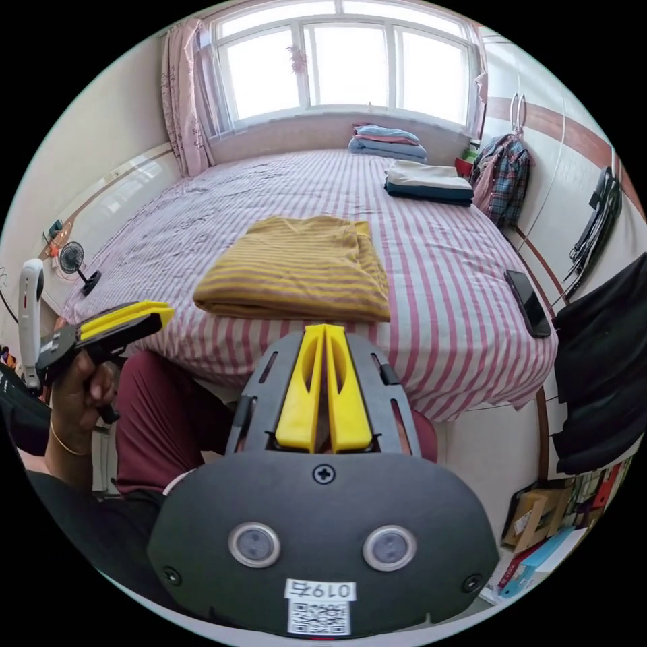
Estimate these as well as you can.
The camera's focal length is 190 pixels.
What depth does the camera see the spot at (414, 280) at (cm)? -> 44.0 cm
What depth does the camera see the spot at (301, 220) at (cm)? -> 57.2 cm
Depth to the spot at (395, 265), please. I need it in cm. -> 47.9 cm
